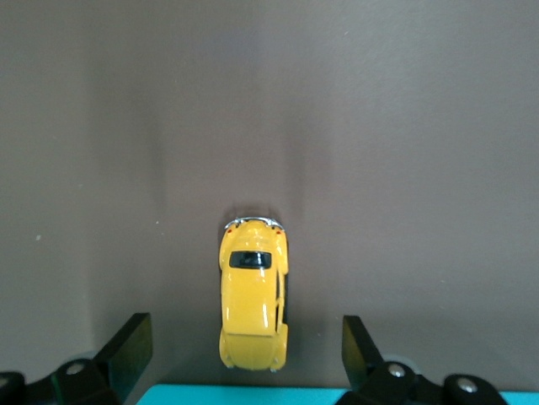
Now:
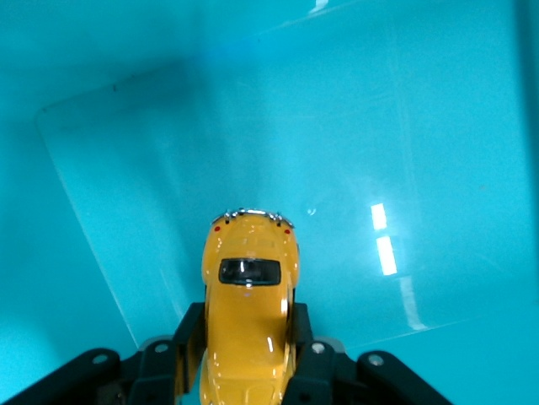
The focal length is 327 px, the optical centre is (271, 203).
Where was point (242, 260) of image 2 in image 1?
moved
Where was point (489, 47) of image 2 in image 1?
out of view
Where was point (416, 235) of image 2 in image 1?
out of view
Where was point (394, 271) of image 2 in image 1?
out of view
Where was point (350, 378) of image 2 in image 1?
on the gripper
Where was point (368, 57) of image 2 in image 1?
out of view
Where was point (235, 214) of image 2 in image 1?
moved
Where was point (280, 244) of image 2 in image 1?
moved
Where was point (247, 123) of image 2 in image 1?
out of view
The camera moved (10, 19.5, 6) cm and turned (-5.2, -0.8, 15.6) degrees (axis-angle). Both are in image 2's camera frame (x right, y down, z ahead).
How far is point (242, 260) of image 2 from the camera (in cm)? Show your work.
In image 1: it moved, so can't triangulate
Depth ≈ 13.8 cm
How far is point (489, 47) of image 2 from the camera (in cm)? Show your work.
In image 1: out of view, so can't triangulate
Depth ≈ 18.8 cm
